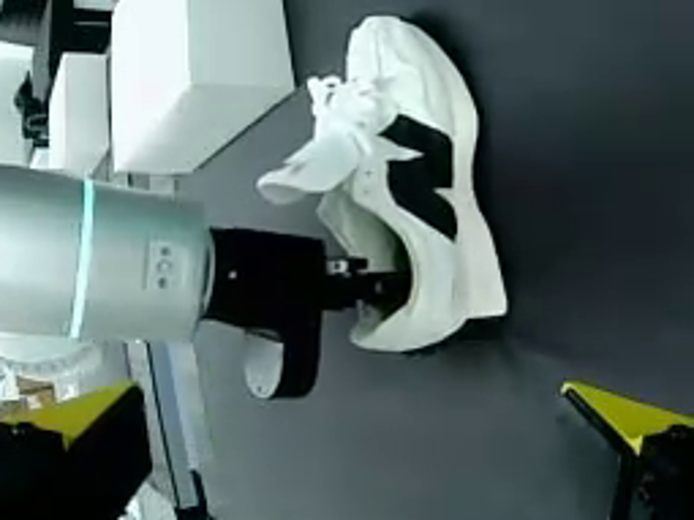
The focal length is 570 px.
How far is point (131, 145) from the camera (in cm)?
81.6
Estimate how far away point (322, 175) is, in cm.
41.6
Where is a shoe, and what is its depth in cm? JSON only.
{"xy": [387, 161], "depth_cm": 42.7}
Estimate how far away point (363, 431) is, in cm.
59.7
